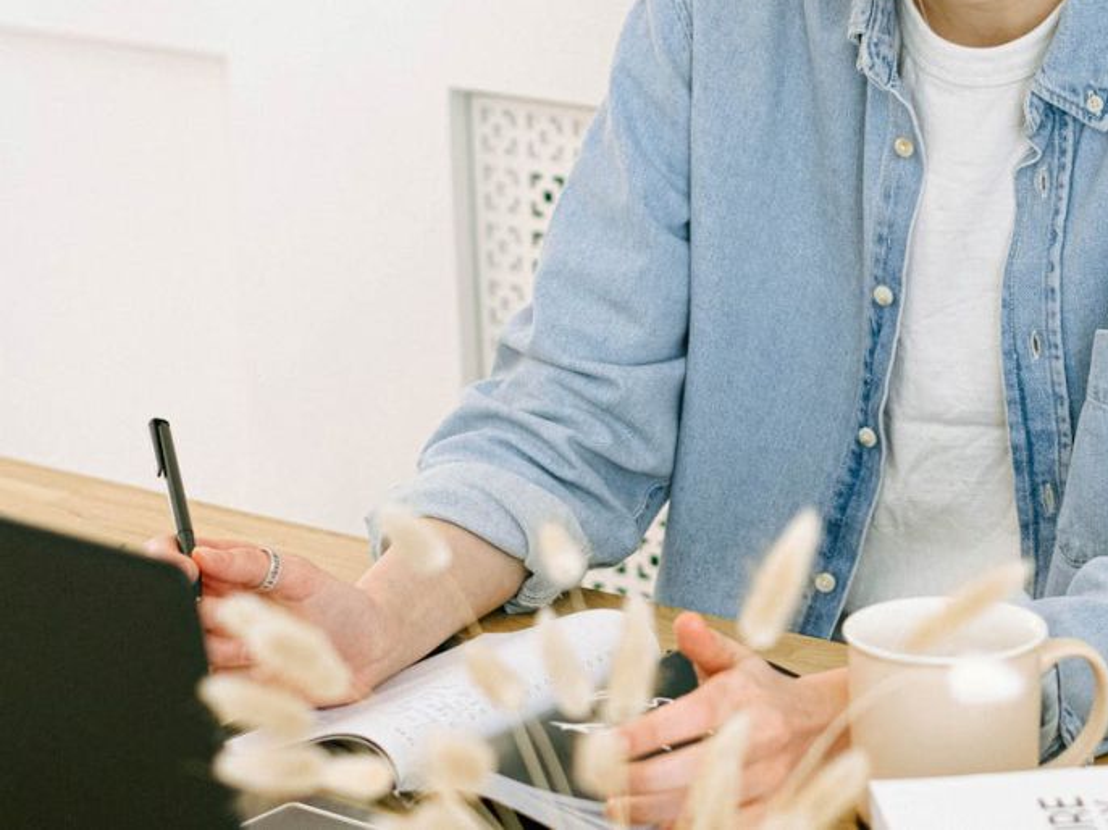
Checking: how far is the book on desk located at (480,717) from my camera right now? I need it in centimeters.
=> 141
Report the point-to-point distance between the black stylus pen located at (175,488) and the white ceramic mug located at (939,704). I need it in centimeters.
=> 44
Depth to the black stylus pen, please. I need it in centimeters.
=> 147
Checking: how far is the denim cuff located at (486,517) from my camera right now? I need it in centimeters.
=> 162
